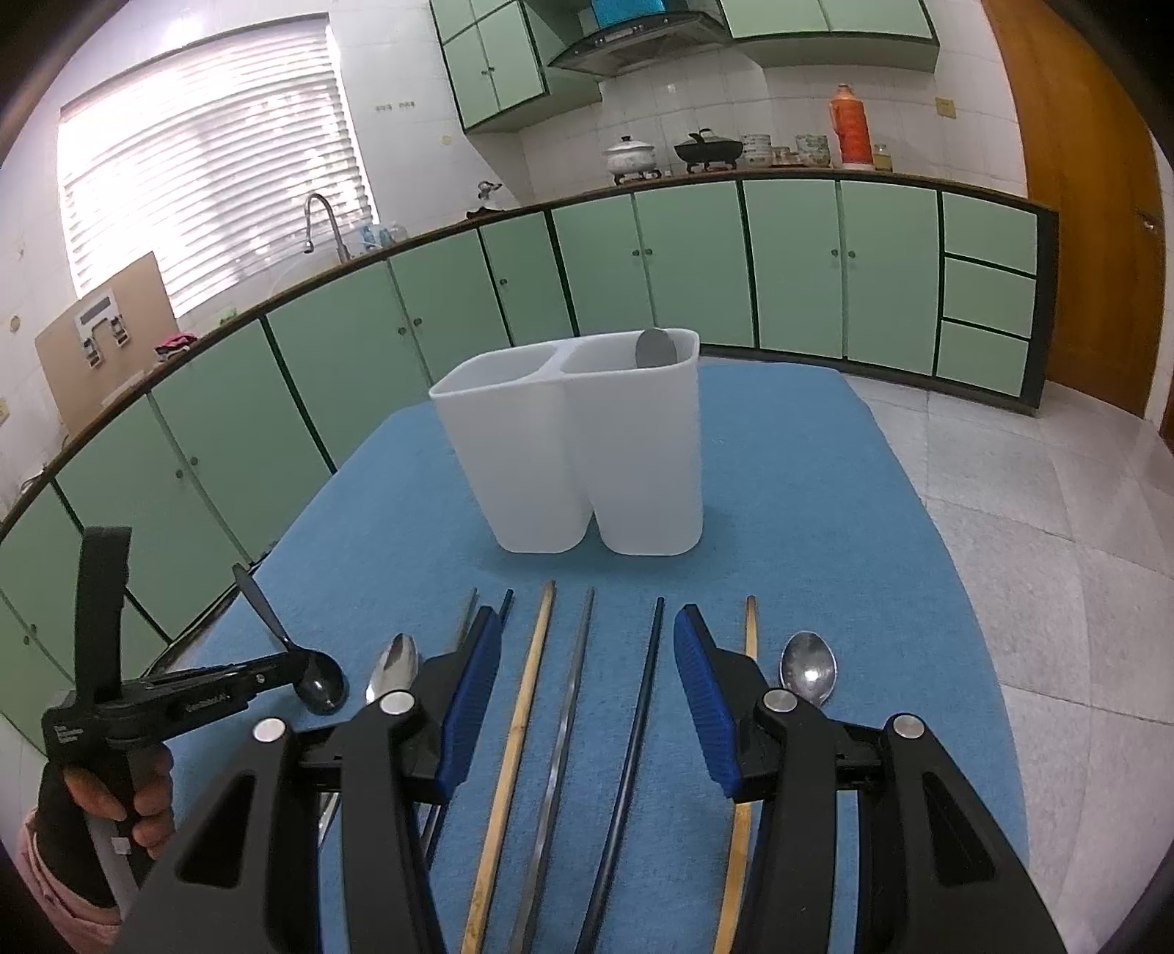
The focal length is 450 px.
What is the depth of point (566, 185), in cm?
214.4
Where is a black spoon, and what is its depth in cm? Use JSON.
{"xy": [309, 672], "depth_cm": 23.2}
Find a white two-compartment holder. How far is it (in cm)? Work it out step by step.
Position in the image: (580, 448)
Edges: (452, 447), (701, 442)
Apparent size = √((701 − 452)² + (447 − 442)²) = 249 px
Actual size ≈ 14.0 cm
Depth = focal length × actual size ÷ apparent size = 450 × 14.0 ÷ 249 = 25.3 cm
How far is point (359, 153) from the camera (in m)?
1.43
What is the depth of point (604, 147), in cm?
186.4
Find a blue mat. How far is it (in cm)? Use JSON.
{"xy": [844, 514], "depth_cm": 26.3}
